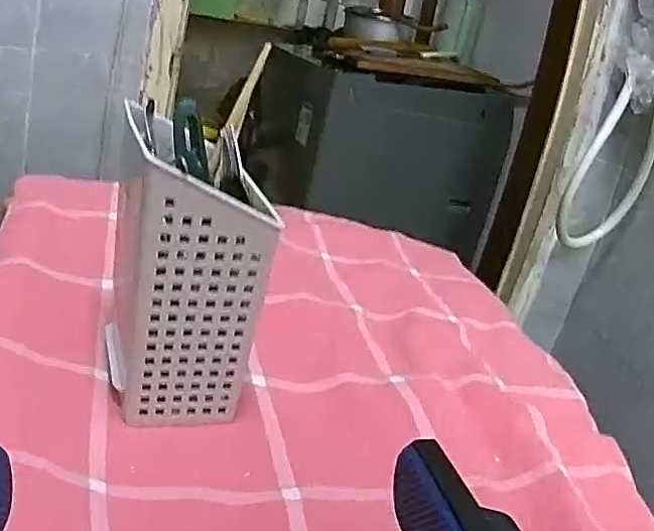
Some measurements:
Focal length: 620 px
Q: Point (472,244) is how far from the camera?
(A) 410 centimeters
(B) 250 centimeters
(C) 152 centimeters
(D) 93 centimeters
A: (C)
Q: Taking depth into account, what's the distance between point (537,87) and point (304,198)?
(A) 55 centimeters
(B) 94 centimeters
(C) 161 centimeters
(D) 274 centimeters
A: (A)
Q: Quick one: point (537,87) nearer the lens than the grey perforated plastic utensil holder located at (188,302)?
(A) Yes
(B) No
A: (B)
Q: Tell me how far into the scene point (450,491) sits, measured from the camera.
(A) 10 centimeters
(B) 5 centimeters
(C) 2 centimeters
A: (A)
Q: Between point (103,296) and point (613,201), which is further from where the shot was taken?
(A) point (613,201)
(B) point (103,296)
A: (A)
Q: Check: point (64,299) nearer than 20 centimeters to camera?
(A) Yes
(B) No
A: (B)
